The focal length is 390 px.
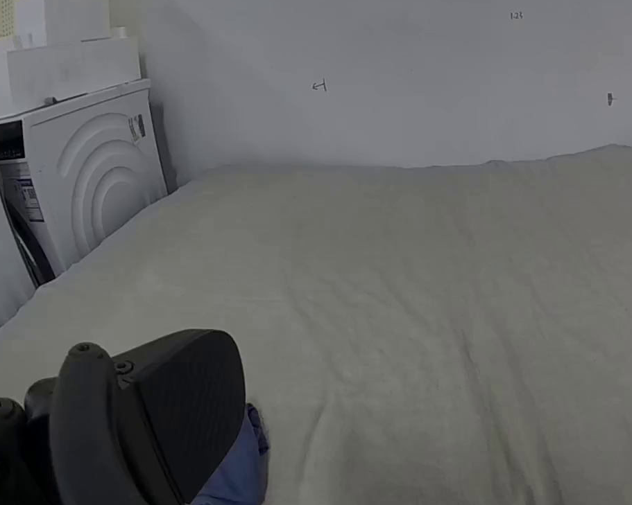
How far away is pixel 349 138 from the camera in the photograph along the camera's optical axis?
1.267 metres

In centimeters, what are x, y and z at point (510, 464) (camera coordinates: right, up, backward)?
(17.3, -23.2, -34.5)

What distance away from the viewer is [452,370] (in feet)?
1.545

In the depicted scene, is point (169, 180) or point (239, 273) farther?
point (169, 180)

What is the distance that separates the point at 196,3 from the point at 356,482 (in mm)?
1404

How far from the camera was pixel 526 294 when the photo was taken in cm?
55.3

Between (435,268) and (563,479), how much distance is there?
0.417 m

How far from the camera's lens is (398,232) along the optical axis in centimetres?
79.9

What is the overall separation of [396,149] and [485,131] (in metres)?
0.302

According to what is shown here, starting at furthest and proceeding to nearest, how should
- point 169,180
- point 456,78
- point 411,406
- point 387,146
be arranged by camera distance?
1. point 169,180
2. point 387,146
3. point 456,78
4. point 411,406

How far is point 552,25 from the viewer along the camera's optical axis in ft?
2.970

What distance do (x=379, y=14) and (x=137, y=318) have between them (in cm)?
104.2

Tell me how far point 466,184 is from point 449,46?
0.458 metres

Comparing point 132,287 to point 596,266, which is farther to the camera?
point 132,287

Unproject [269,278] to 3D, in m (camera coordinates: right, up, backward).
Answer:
(-0.084, -0.049, -0.722)

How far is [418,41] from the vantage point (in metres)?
1.051

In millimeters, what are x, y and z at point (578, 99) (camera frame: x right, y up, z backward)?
(839, 475, -999)

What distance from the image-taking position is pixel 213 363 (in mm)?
94

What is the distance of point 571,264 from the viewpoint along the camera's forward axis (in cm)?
58.2

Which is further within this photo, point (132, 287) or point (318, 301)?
point (132, 287)

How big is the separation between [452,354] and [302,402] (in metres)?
0.200

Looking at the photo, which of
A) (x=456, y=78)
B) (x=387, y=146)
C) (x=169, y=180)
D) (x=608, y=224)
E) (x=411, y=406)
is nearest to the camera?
(x=411, y=406)

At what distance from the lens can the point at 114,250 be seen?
0.886 metres
